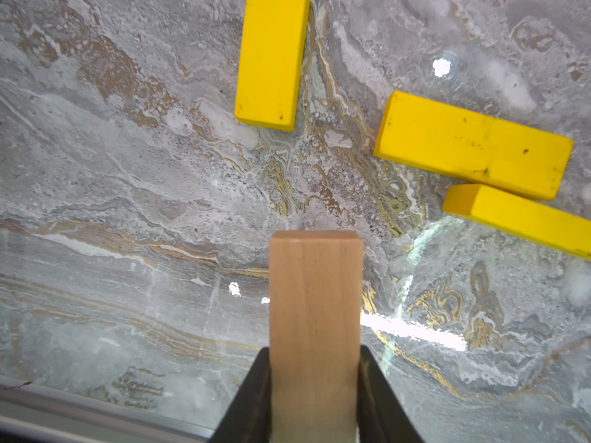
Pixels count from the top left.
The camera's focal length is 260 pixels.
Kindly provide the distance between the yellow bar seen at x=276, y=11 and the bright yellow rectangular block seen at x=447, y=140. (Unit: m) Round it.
0.10 m
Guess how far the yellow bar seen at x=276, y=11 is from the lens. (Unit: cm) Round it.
12 cm
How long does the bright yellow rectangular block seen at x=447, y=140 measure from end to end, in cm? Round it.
9 cm
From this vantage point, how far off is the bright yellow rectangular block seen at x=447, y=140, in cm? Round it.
13 cm
